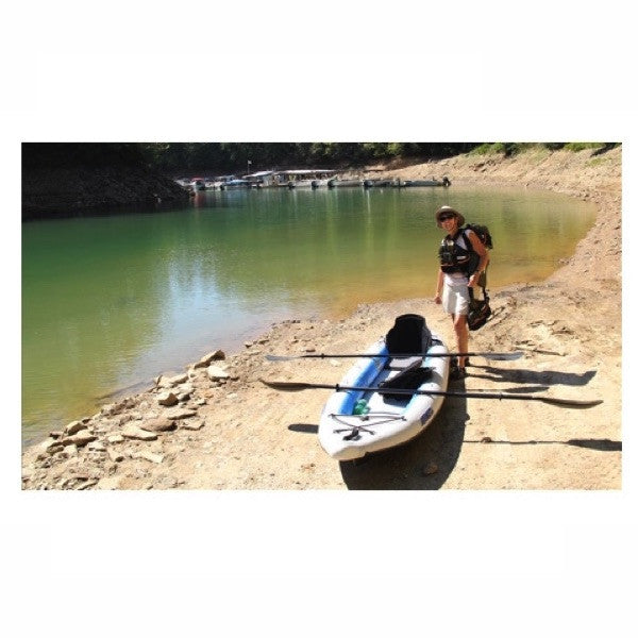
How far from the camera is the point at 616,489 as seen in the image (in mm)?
4707

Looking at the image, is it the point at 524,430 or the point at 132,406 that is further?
the point at 132,406

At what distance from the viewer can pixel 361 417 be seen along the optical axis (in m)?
5.49

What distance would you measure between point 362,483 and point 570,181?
28313mm

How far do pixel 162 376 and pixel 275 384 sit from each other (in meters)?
2.08

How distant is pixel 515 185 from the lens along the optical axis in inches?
1371

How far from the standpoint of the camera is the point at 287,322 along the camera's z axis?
10531 millimetres

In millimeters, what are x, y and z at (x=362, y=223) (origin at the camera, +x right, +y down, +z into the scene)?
(1716, -3792, 24516)

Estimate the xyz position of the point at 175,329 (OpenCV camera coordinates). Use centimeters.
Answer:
(-252, 18, 1083)

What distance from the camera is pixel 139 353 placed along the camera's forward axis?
9.70 meters

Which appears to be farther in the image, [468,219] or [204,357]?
[468,219]

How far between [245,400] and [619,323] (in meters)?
4.72

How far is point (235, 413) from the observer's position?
6695 mm

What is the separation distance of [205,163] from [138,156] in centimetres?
1443

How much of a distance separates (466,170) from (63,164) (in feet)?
81.5

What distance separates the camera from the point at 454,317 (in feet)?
22.3

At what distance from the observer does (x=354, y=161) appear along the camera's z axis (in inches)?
1783

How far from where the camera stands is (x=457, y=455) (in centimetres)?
536

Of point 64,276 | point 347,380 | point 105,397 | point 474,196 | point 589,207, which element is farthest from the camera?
point 474,196

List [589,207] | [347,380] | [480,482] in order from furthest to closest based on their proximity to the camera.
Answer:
[589,207] > [347,380] > [480,482]

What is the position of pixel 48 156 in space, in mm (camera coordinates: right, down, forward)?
(-11772, -7054, 26766)

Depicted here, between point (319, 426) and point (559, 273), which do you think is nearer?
point (319, 426)

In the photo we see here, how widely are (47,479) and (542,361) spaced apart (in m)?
5.35
